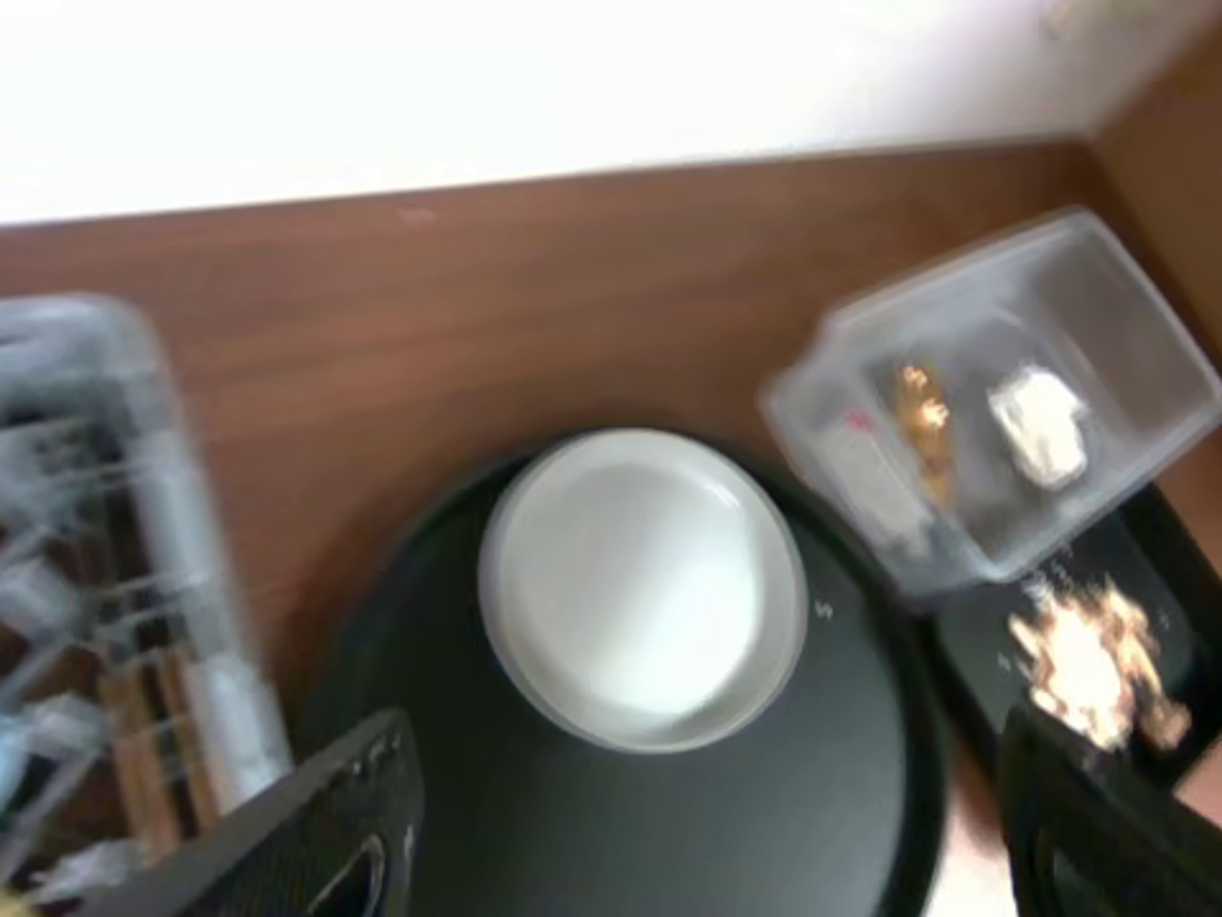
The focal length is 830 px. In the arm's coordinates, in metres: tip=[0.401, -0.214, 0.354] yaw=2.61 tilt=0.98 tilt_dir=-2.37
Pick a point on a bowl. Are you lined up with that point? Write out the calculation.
Bowl: pixel (642, 569)
Spot straight below the gripper: (436, 844)
Gap right in the image ≈ 0.094 m
Gap up in the image ≈ 0.149 m
Image right, in the arm's axes = (cos(yaw), sin(yaw)) = (cos(2.61), sin(2.61)) = (-0.862, 0.507)
Image up, in the arm's axes = (-sin(yaw), cos(yaw)) = (-0.507, -0.862)
Move = gap right · image right + gap up · image up = 0.094 · (-0.862, 0.507) + 0.149 · (-0.507, -0.862) = (-0.157, -0.081) m
New position = tip + move = (0.401, -0.214) + (-0.157, -0.081) = (0.244, -0.295) m
Distance to move = √((-0.157)² + (-0.081)²) = 0.177 m
Lined up (within 0.02 m)? 0.177 ≥ 0.02, so no
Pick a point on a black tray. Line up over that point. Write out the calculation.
Black tray: pixel (777, 824)
Spot straight below the gripper: (436, 844)
Gap right in the image ≈ 0.183 m
Gap up in the image ≈ 0.015 m
Image right, in the arm's axes = (cos(yaw), sin(yaw)) = (cos(2.61), sin(2.61)) = (-0.862, 0.507)
Image up, in the arm's axes = (-sin(yaw), cos(yaw)) = (-0.507, -0.862)
Move = gap right · image right + gap up · image up = 0.183 · (-0.862, 0.507) + 0.015 · (-0.507, -0.862) = (-0.165, 0.080) m
New position = tip + move = (0.401, -0.214) + (-0.165, 0.080) = (0.236, -0.134) m
Distance to move = √((-0.165)² + 0.080²) = 0.183 m
Lined up already (within 0.02 m)? 0.183 ≥ 0.02, so no
